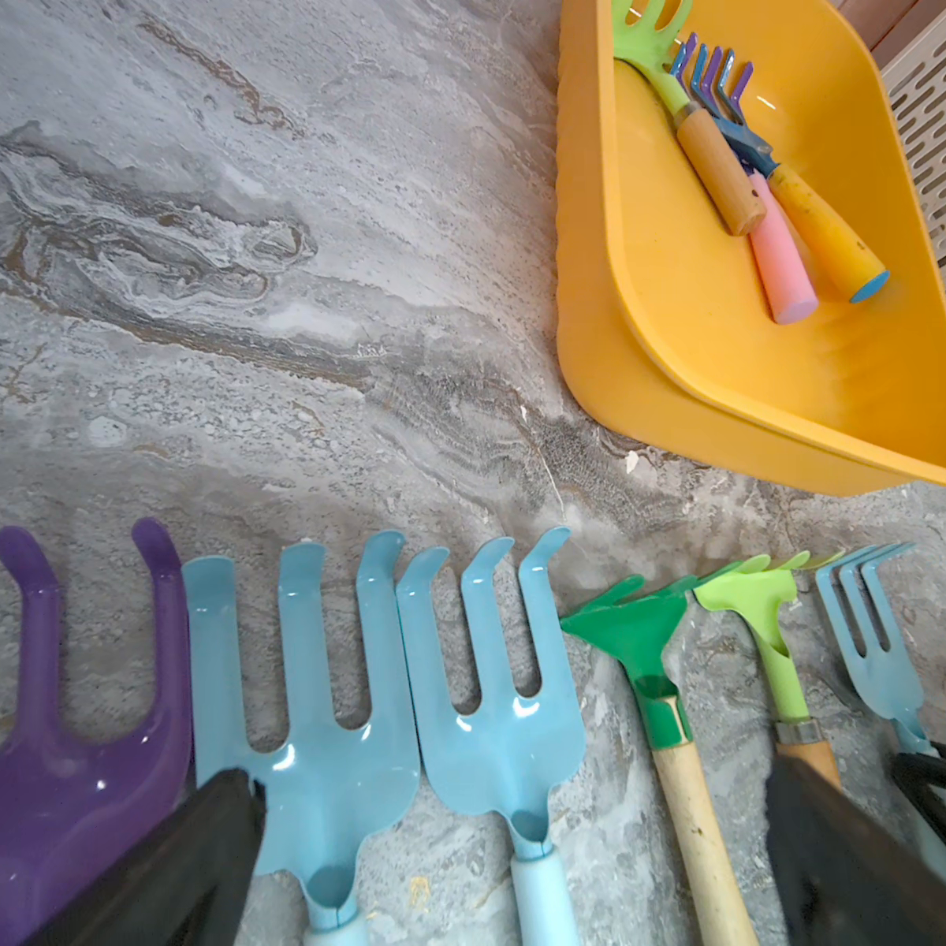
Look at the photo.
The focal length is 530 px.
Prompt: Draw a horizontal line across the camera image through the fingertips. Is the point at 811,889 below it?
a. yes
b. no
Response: a. yes

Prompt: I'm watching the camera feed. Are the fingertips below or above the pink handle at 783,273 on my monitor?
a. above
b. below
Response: b. below

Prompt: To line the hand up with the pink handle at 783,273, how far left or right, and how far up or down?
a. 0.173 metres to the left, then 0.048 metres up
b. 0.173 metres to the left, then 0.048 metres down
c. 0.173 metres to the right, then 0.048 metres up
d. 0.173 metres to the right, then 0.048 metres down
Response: c. 0.173 metres to the right, then 0.048 metres up

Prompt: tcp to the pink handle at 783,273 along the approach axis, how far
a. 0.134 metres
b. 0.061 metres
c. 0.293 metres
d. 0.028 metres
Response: c. 0.293 metres

